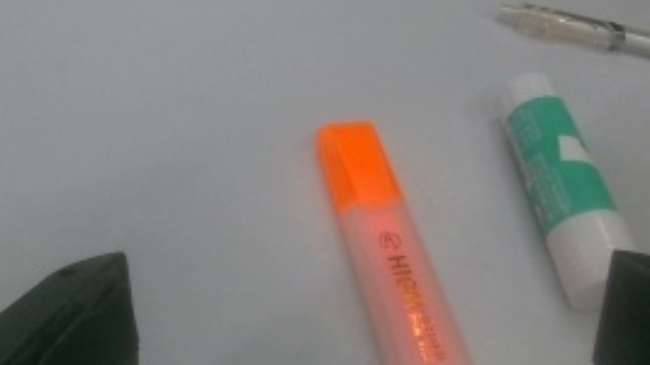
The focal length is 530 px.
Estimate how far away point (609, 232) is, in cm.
17.3
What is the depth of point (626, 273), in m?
0.087
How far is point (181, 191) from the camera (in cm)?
19.3
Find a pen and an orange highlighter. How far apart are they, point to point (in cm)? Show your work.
Pen: pixel (541, 23), depth ≈ 26.9 cm
Orange highlighter: pixel (427, 361), depth ≈ 15.2 cm
Difference in the image plane ≈ 16.8 cm
Depth difference = 26.9 - 15.2 = 11.7 cm
Distance = √(difference in the image plane² + depth difference²) = √(16.8² + 11.7²) = 20.5 cm
